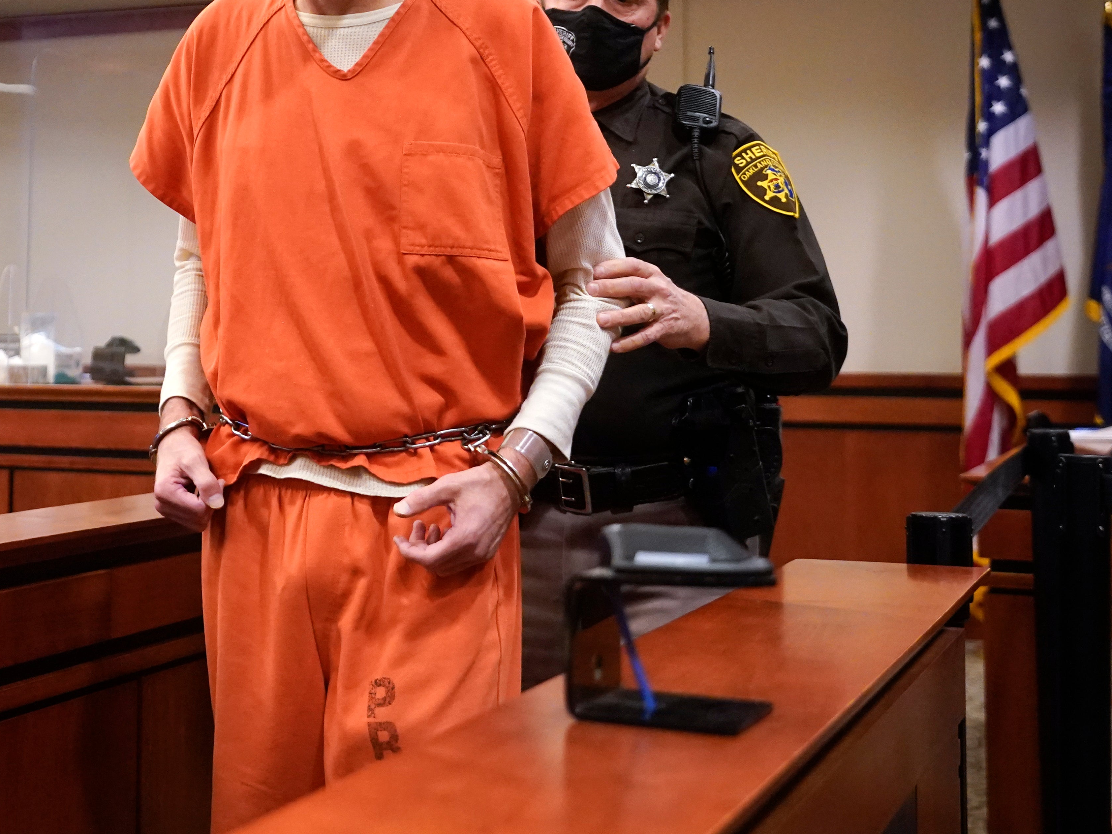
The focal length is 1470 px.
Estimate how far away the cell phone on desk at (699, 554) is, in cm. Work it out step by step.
Edge pixels: (609, 555), (770, 561)
True size: about 10.4 cm
Apparent size = sqrt((770 - 609)^2 + (561 - 555)^2) = 161 px
Depth = focal length * true size / apparent size = 1470 * 10.4 / 161 = 95.0 cm
